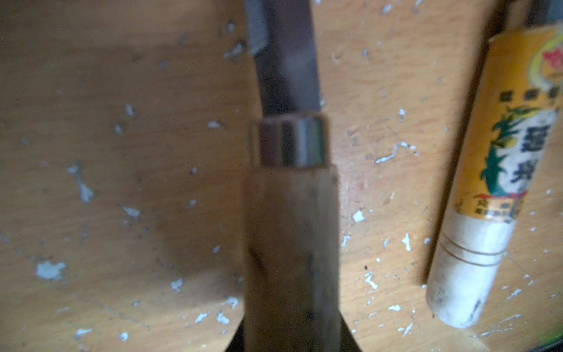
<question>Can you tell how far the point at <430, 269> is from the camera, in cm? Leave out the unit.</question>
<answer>11.9</answer>
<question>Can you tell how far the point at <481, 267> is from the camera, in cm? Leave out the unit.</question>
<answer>8.8</answer>
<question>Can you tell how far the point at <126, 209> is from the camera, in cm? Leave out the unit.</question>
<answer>6.6</answer>
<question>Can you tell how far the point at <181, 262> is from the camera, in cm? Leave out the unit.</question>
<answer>7.9</answer>
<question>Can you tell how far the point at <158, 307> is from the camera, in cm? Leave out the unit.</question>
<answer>8.6</answer>
